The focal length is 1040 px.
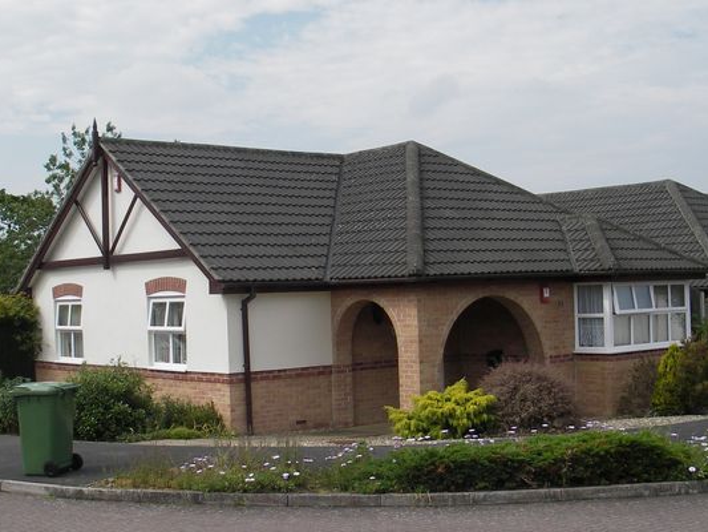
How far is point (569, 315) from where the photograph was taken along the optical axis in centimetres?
1982

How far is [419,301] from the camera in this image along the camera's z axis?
17.9 m

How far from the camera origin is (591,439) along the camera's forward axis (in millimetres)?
11544

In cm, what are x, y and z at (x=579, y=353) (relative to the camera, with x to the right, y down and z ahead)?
(431, 166, 1985)

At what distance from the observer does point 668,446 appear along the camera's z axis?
11.7m

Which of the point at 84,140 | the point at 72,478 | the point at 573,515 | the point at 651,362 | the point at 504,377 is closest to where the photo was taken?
the point at 573,515

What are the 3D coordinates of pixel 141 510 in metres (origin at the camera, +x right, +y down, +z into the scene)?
(-2.30, 2.63, 11.18)

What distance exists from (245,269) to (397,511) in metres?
8.37

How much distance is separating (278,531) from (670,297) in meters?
13.2

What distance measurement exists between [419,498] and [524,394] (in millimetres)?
5463

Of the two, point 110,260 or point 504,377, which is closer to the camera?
point 504,377

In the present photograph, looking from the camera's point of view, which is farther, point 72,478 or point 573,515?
point 72,478

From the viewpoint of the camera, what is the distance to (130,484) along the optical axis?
471 inches

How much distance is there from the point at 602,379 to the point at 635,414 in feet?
2.81

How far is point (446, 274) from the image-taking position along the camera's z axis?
58.6ft

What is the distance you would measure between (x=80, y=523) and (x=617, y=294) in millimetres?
12111

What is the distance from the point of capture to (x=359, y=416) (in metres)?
19.8

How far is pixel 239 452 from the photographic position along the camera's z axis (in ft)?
40.6

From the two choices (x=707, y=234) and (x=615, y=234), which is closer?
(x=615, y=234)

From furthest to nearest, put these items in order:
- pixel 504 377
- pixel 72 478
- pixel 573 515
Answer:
pixel 504 377
pixel 72 478
pixel 573 515

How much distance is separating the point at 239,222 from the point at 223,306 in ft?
6.95

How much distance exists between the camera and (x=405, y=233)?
753 inches

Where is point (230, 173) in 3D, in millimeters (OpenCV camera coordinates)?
(-2536, -1896, 21259)
